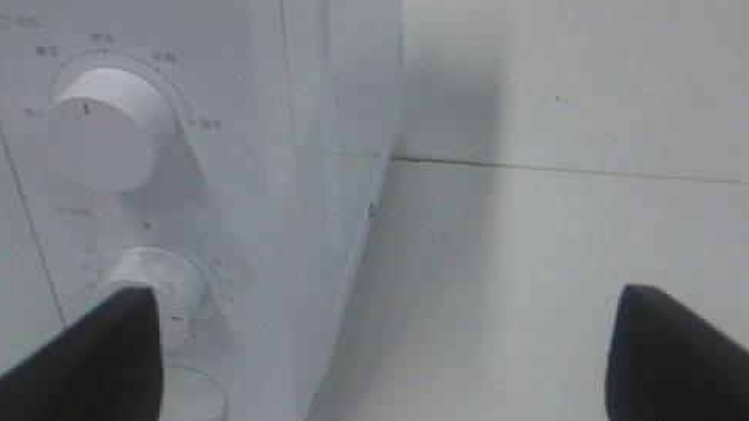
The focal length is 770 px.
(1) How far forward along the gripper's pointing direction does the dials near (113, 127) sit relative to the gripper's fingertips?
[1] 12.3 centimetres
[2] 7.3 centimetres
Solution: [1]
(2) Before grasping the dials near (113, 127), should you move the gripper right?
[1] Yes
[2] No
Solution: [2]
